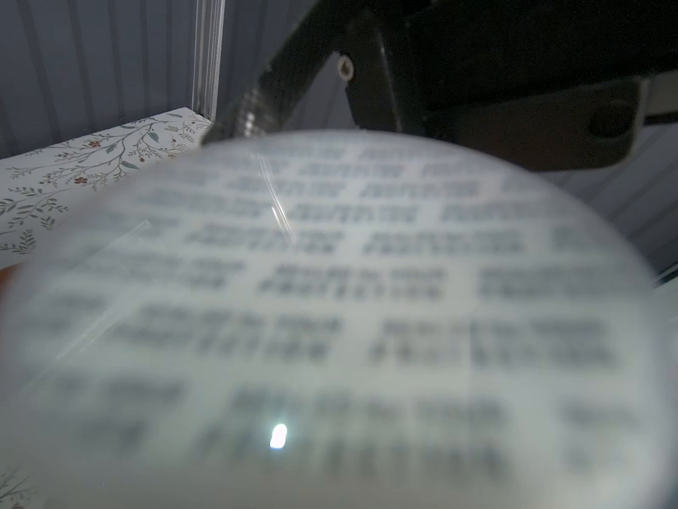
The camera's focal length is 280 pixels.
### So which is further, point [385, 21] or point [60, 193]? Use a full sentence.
Of point [385, 21] and point [60, 193], the more remote from the camera is point [60, 193].

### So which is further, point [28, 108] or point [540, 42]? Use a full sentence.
Of point [28, 108] and point [540, 42], the more remote from the camera is point [28, 108].

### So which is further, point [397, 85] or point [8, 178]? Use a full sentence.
Of point [397, 85] and point [8, 178], the more remote from the camera is point [8, 178].

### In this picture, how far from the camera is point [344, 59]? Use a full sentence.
Point [344, 59] sits 0.090m from the camera.

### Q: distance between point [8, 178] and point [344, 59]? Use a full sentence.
The distance from point [8, 178] to point [344, 59] is 0.492m.

